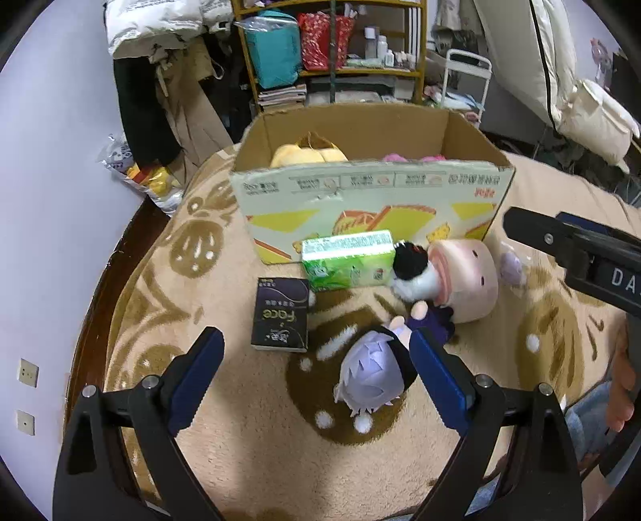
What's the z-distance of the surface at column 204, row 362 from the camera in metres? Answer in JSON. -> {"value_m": 0.088}
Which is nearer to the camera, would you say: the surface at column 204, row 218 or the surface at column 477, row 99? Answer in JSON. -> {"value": "surface at column 204, row 218"}
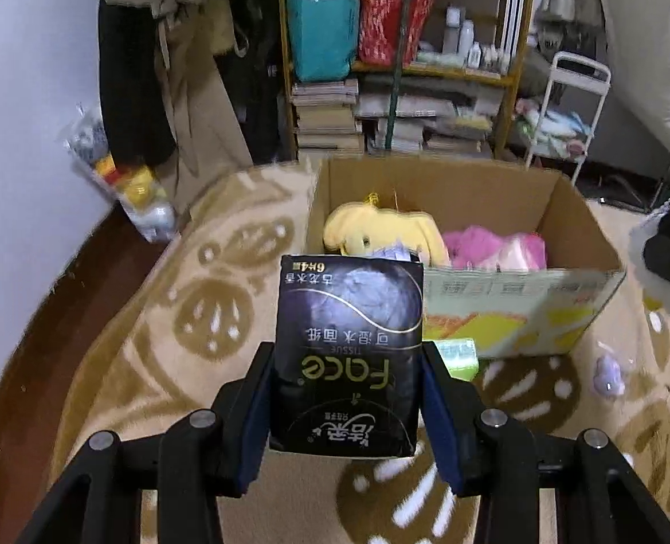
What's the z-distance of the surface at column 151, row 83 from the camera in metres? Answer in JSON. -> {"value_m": 0.710}
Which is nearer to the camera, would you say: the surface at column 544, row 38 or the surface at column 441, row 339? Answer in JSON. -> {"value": "surface at column 441, row 339"}
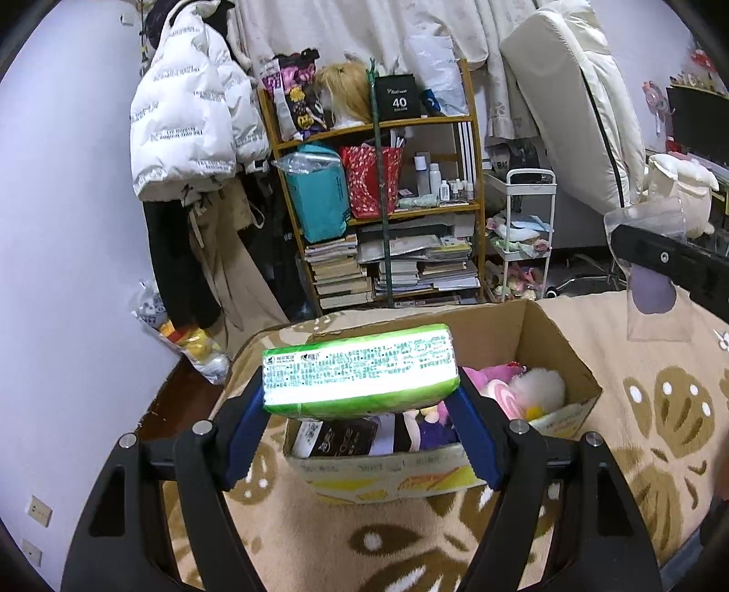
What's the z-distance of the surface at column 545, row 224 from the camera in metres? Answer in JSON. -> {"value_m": 0.870}
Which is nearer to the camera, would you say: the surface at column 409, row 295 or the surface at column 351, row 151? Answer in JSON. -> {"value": "surface at column 351, row 151"}
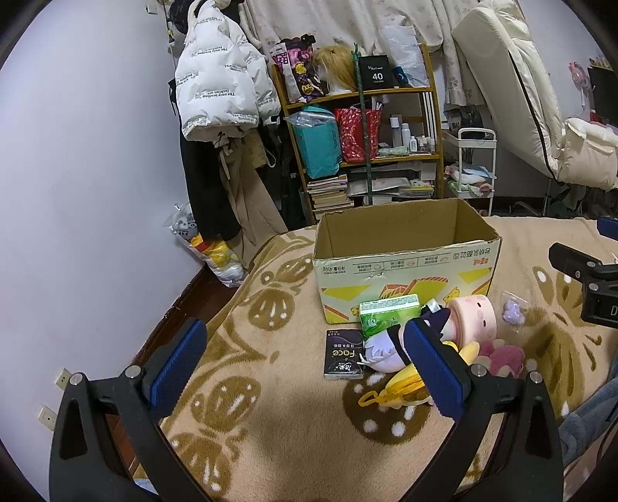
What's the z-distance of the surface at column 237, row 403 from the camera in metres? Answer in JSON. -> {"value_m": 0.264}
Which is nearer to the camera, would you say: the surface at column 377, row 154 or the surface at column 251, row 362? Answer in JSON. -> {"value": "surface at column 251, row 362"}
